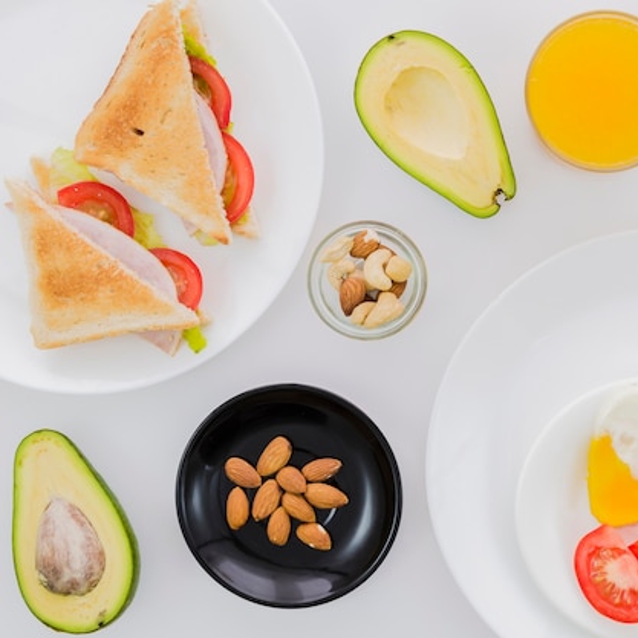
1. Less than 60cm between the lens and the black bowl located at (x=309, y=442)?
no
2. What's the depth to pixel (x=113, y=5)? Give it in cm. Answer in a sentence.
It's roughly 79.8cm from the lens.
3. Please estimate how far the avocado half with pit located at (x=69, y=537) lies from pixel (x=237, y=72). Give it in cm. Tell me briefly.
Around 26.0cm.
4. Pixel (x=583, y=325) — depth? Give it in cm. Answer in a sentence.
Its depth is about 80.6cm.
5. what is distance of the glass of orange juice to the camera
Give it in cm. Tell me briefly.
Looks like 77.6cm.
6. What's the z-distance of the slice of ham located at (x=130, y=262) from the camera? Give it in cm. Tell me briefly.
Roughly 80.5cm.
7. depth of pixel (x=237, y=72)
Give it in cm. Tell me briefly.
Close to 80.1cm.
